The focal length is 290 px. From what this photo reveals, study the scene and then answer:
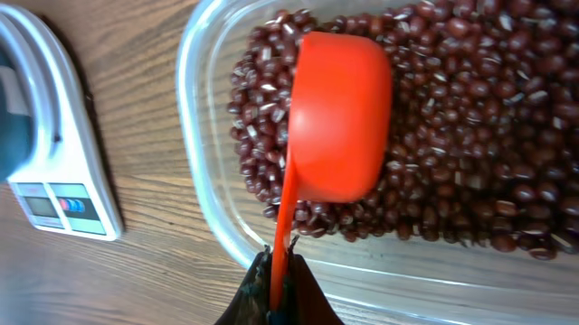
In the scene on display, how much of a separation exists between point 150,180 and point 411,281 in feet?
0.69

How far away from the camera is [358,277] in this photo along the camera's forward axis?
0.18 metres

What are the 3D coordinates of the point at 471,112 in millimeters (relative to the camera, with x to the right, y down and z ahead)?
(64, -17, 101)

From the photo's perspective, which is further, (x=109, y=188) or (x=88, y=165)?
(x=109, y=188)

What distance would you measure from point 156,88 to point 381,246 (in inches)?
7.55

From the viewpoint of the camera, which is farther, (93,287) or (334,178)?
(93,287)

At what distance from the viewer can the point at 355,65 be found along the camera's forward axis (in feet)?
0.29

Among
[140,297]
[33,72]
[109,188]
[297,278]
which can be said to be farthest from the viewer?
[140,297]

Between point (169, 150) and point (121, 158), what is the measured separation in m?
0.06

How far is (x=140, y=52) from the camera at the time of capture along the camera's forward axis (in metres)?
0.22

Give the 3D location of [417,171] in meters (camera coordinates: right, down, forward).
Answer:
(0.050, 0.004, 0.113)

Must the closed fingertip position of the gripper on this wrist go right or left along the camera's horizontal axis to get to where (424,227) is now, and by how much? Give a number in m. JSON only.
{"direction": "right", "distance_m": 0.053}

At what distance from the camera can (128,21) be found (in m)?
0.22

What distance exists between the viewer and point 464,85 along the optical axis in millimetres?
102

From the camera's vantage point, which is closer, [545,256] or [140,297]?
[545,256]

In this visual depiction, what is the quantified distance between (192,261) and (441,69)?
0.23m

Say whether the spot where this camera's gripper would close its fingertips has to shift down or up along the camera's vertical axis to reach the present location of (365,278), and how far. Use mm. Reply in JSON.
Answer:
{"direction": "down", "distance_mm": 38}

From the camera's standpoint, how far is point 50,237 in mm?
364

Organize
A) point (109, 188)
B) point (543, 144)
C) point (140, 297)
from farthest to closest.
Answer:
point (140, 297), point (109, 188), point (543, 144)

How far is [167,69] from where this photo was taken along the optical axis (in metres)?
0.21

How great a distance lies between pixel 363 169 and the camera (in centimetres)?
9.1

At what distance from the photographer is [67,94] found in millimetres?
238

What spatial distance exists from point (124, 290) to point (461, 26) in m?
0.37

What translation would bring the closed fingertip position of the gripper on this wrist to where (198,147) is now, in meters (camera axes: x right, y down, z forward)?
(-0.035, -0.040, 0.022)

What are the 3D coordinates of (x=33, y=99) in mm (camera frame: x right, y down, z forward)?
(-198, -48, 227)

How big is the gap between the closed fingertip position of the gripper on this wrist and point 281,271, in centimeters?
2.0

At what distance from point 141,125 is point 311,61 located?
194 mm
